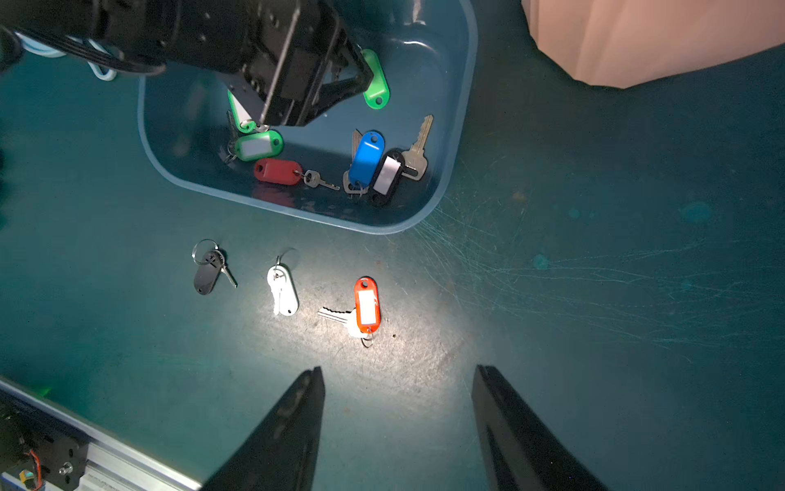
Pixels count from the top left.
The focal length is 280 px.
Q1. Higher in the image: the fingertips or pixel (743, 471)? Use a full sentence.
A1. In the image, the fingertips appear higher than pixel (743, 471).

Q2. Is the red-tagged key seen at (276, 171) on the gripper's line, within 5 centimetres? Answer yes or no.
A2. No.

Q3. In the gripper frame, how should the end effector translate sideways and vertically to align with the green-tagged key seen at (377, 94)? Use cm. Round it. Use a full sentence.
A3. In the tool frame, pointing the fingers straight at the green-tagged key seen at (377, 94) calls for a shift of 2 centimetres to the left and 8 centimetres up.

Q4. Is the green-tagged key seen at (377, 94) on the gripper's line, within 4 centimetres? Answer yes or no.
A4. No.

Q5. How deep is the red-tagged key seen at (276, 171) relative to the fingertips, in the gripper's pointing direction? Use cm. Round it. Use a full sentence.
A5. Only counting the approach direction, the red-tagged key seen at (276, 171) is forward of the fingertip plane by 20 centimetres.

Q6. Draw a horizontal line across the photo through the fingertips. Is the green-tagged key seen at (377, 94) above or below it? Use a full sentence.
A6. In the photo, the green-tagged key seen at (377, 94) is above the fingertips.

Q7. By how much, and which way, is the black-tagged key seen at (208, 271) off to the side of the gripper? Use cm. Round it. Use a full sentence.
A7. The lateral move that lines the hand up with the black-tagged key seen at (208, 271) is 20 centimetres to the left.

